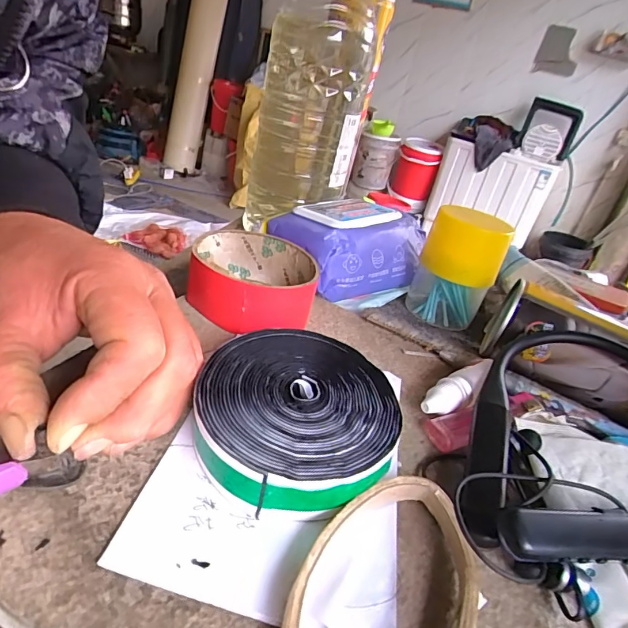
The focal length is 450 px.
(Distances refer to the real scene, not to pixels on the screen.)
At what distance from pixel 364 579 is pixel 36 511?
0.411ft

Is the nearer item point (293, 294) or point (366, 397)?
point (366, 397)

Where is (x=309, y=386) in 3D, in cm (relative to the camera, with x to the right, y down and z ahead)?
(-0.2, 3.5, 21.6)

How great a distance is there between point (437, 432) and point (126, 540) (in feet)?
0.504

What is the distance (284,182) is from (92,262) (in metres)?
0.261

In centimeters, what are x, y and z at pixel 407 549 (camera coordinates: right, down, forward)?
(3.8, 9.7, 18.6)

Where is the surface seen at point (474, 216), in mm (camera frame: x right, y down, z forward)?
(121, -73, 340)

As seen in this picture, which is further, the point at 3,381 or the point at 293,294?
the point at 293,294

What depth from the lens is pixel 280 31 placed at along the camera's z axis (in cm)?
36.6

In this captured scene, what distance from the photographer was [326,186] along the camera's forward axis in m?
0.425

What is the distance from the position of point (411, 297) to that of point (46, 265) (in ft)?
0.957

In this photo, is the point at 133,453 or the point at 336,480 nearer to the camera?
the point at 336,480

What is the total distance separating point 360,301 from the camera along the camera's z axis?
0.367 m

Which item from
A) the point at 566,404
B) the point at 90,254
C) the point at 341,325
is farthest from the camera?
the point at 341,325

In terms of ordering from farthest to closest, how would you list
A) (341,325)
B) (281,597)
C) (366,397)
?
1. (341,325)
2. (366,397)
3. (281,597)

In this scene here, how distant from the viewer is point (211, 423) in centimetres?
18.9

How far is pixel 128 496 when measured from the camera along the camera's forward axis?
18.1cm

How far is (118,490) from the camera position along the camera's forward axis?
18.3 centimetres

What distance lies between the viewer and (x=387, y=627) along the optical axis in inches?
6.13

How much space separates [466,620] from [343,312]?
8.27 inches

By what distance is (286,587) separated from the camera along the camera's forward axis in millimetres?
163

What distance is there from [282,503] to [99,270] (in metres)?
0.120

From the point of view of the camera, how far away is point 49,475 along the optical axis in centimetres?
17.1
